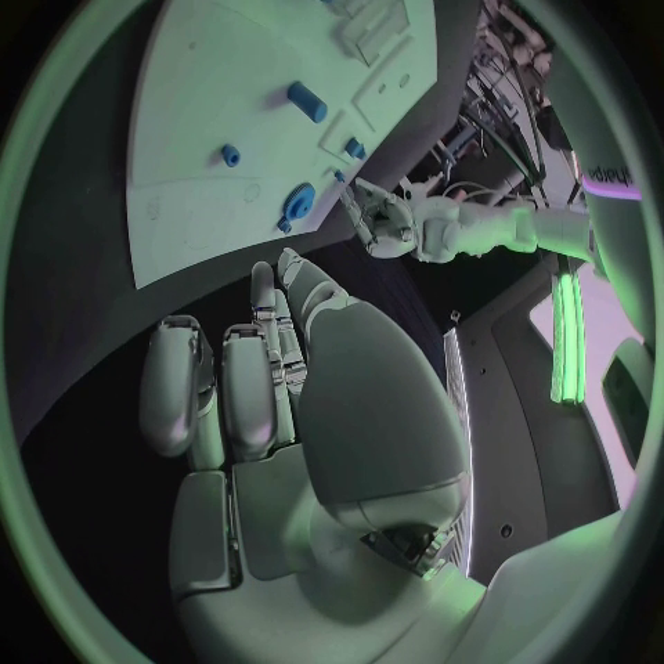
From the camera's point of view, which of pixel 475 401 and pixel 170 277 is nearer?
pixel 170 277

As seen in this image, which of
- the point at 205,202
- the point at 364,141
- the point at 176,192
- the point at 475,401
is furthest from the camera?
the point at 475,401

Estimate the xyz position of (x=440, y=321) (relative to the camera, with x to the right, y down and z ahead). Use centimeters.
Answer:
(190.0, -13.1, 277.5)

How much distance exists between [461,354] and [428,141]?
257.4 centimetres

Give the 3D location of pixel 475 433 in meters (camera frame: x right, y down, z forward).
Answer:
(1.496, 0.829, 1.417)

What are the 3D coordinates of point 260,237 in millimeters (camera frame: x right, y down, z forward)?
(-112, -127, 287)

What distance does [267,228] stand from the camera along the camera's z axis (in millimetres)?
284

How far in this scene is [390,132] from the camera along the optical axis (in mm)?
283

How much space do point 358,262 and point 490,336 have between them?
2147mm

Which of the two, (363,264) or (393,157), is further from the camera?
(363,264)

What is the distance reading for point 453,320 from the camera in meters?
2.70

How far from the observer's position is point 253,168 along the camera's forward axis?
0.539 ft

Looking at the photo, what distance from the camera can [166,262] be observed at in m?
0.16

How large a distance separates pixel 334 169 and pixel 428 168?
1.64m

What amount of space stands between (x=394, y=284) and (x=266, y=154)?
1949 mm

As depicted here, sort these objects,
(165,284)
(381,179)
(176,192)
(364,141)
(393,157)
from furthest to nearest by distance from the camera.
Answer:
(381,179), (393,157), (364,141), (165,284), (176,192)

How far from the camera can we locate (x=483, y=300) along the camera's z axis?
2371mm

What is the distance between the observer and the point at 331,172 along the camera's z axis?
0.28 m

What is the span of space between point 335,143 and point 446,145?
1.34 m

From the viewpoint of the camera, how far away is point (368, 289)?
1.39 metres

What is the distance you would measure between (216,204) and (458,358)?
2968 millimetres

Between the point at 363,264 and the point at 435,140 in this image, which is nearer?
the point at 435,140

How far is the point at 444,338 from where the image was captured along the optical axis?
2.83 meters
